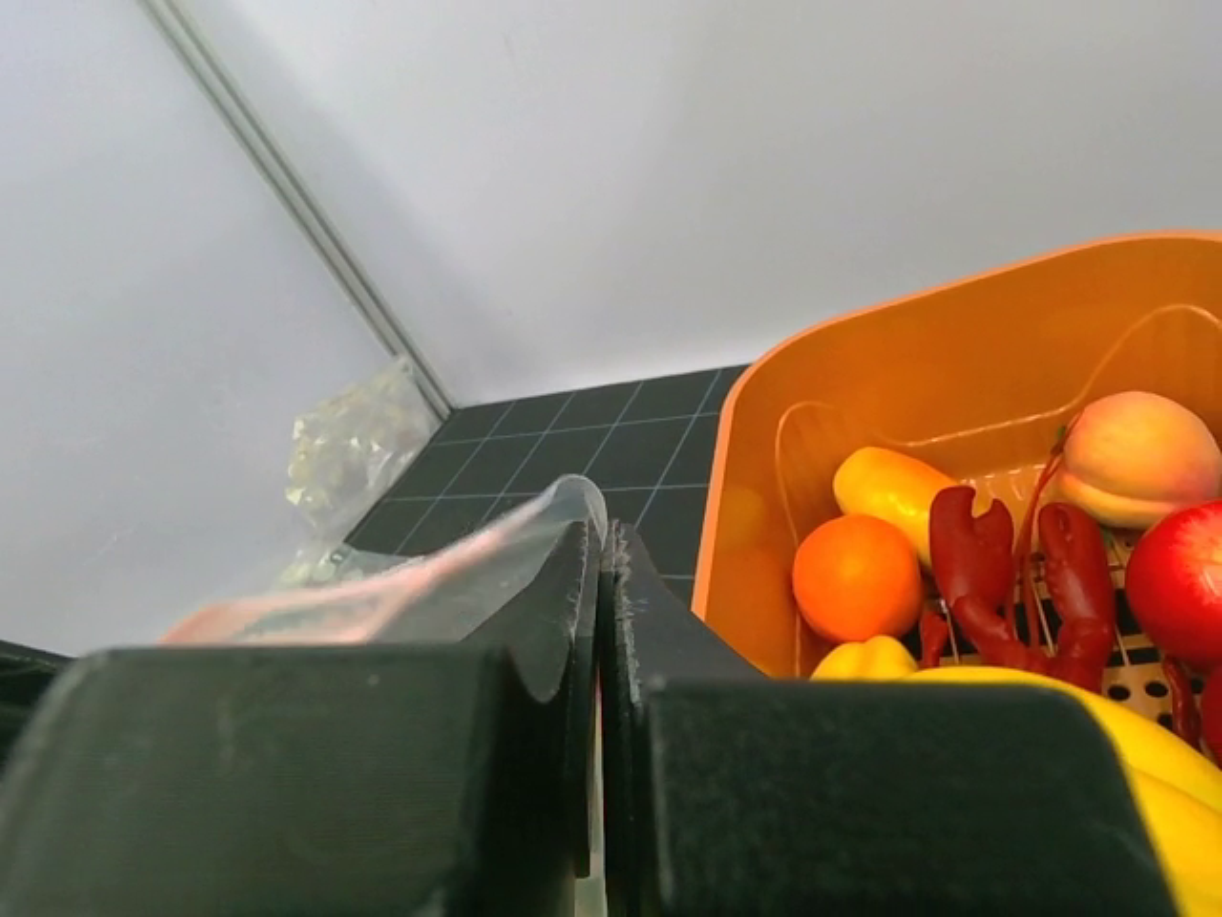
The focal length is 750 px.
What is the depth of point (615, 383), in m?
0.916
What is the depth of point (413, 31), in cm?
73.8
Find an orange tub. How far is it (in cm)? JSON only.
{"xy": [965, 373], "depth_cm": 46.6}
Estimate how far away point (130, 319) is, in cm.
79.6
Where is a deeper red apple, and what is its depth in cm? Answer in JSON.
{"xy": [1173, 577], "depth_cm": 32.8}
